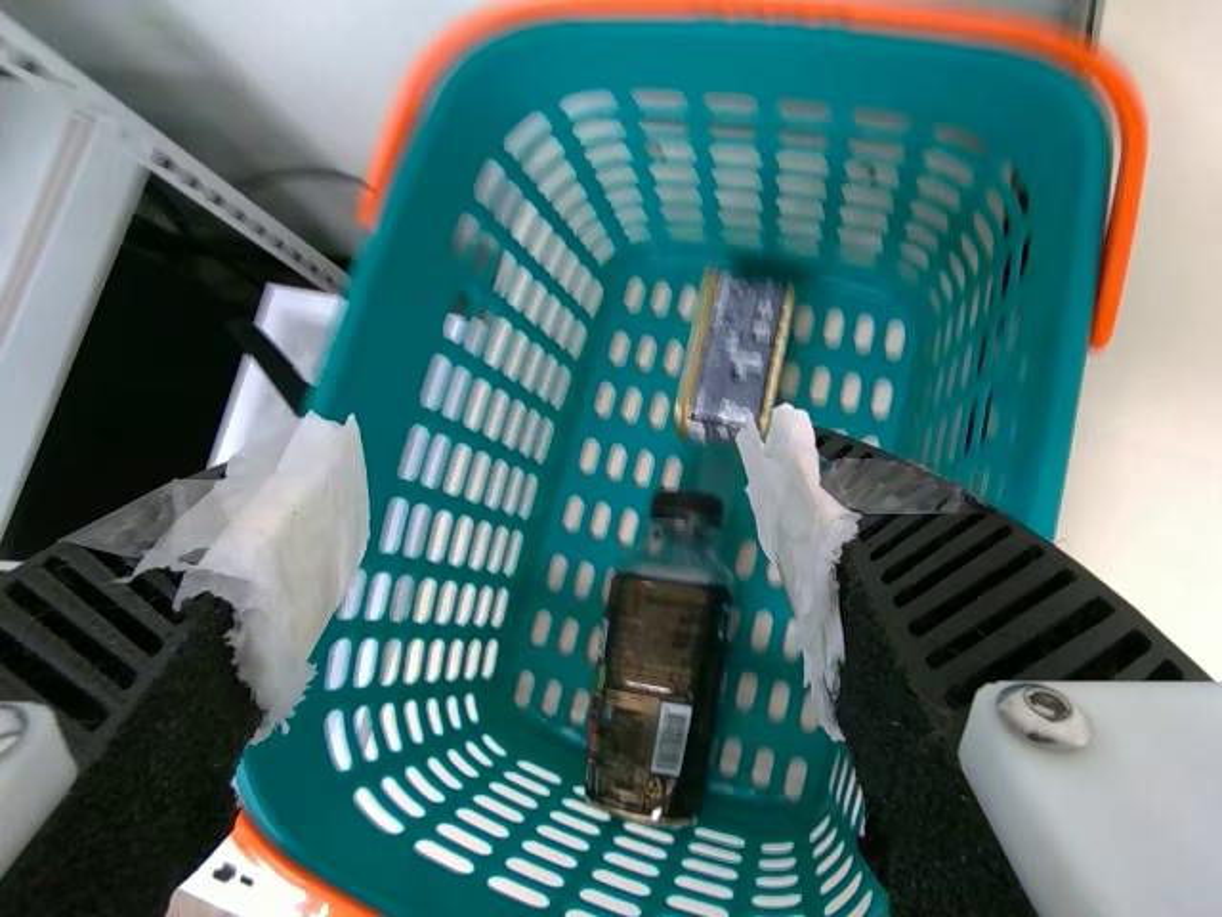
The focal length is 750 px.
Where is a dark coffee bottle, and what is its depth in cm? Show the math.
Pixel: (657, 671)
Edge pixels: (637, 820), (687, 491)
Size in pixels = √((687 − 637)² + (820 − 491)²) = 333 px
True size ≈ 16.5 cm
Depth = focal length × true size / size in pixels = 750 × 16.5 / 333 = 37.2 cm
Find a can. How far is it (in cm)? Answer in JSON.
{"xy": [734, 352], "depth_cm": 41.8}
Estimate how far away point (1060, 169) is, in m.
0.264
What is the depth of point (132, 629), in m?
0.086
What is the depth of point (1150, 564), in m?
0.276
